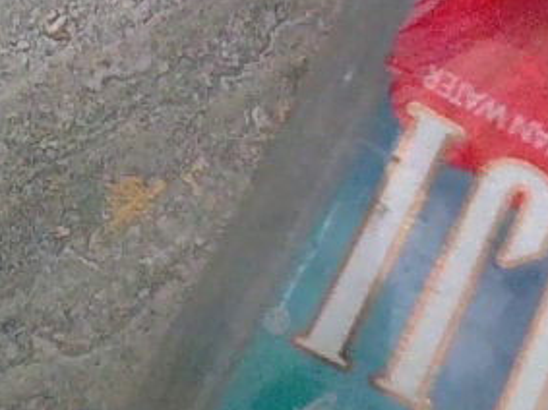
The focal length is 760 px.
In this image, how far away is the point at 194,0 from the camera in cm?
12.3

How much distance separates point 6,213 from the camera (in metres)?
0.115

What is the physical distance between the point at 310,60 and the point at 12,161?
0.049m

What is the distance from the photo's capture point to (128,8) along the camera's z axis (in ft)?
0.401

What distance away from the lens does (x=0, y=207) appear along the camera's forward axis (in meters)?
0.115

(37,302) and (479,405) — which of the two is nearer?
(479,405)

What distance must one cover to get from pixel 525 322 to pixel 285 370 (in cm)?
2.1

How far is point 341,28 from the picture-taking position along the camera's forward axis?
4.91 inches

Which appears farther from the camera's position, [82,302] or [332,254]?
[82,302]

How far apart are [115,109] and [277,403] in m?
0.068

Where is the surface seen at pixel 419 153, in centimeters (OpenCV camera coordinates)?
(1.3, -0.4, 6.6)

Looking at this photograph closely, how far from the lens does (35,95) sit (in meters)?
0.119

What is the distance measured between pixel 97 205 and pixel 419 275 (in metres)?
0.066

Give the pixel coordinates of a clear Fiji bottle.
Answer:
(500, 265)

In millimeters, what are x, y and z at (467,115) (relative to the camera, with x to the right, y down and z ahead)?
(17, -8, 67)

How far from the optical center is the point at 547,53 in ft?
0.223

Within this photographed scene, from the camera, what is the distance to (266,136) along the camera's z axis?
0.395 feet
